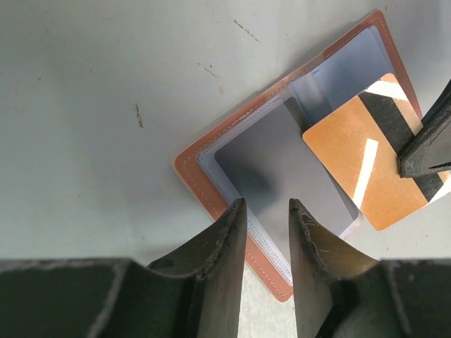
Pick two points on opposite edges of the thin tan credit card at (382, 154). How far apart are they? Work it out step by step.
True size ≈ 4.8 cm
Edge pixels: (338, 182), (414, 135)
Size in the image = √((414 − 338)² + (182 − 135)²) = 89 px
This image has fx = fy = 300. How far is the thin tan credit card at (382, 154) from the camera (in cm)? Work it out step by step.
Depth = focal length × true size ÷ size in the image = 300 × 4.8 ÷ 89 = 16.2 cm
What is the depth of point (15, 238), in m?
0.116
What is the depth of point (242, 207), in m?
0.132
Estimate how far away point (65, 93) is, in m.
0.118
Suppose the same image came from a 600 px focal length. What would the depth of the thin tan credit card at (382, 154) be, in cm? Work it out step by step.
Depth = focal length × true size ÷ size in the image = 600 × 4.8 ÷ 89 = 32.4 cm
